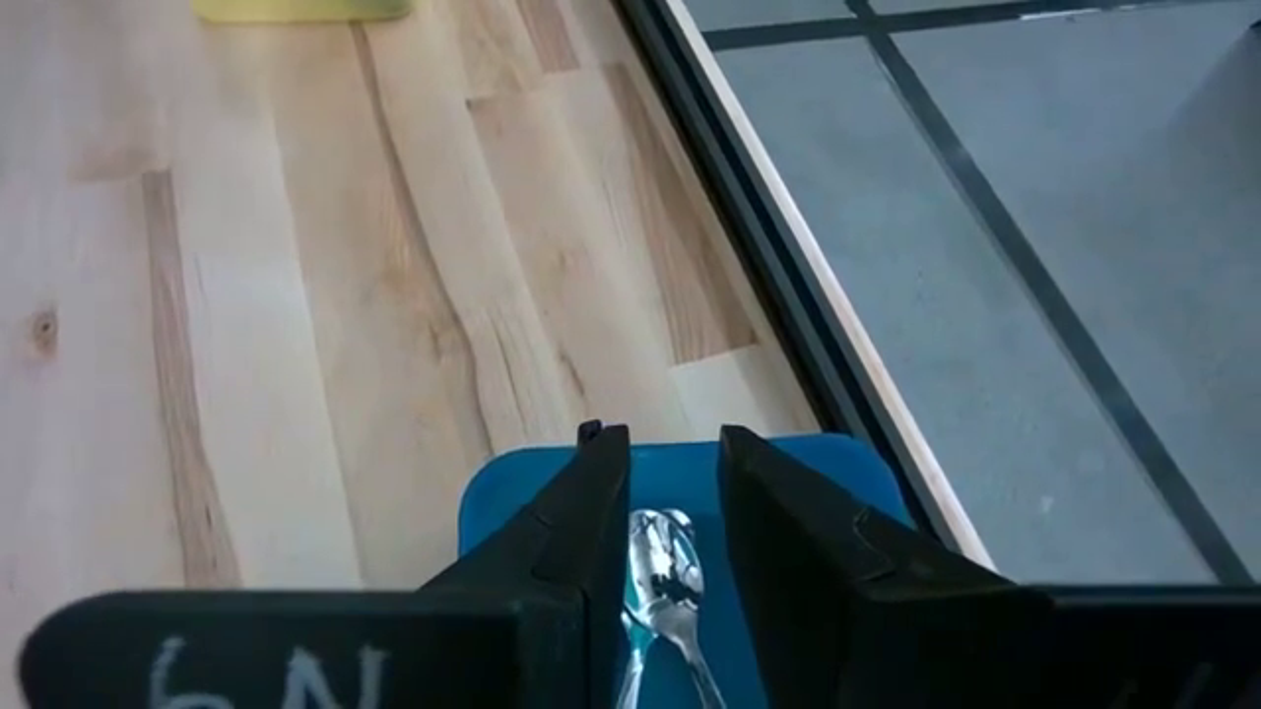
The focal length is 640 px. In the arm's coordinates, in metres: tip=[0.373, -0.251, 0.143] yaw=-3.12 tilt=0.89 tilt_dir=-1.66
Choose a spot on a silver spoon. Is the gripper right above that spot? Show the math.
Silver spoon: pixel (663, 556)
Where the gripper would land: (605, 593)
Gap right in the picture ≈ 0.017 m
Gap up in the picture ≈ 0.009 m
Picture right, in the arm's axes = (cos(yaw), sin(yaw)) = (cos(-3.12), sin(-3.12)) = (-1.000, -0.022)
Picture up, in the arm's axes = (-sin(yaw), cos(yaw)) = (0.022, -1.000)
Move = gap right × picture right + gap up × picture up = 0.017 × (-1.000, -0.022) + 0.009 × (0.022, -1.000) = (-0.017, -0.009) m
Target = tip + move = (0.373, -0.251) + (-0.017, -0.009) = (0.356, -0.260) m
Distance to move = √((-0.017)² + (-0.009)²) = 0.019 m
Lined up (within 0.02 m)? 0.019 < 0.02, so yes
